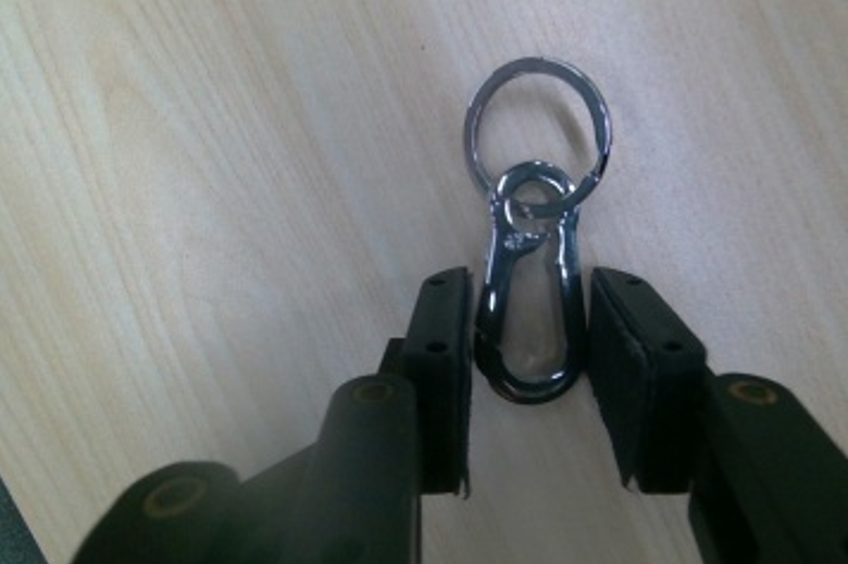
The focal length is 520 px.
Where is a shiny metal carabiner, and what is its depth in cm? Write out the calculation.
Pixel: (513, 243)
Edge pixels: (484, 283), (580, 283)
Span in pixels = 580 - 484 = 96 px
True span ~ 1.7 cm
Depth = focal length * true span / span in pixels = 520 * 1.7 / 96 = 9.2 cm
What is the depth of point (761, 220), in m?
0.107
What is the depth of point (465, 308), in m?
0.086
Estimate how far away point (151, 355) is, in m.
0.122
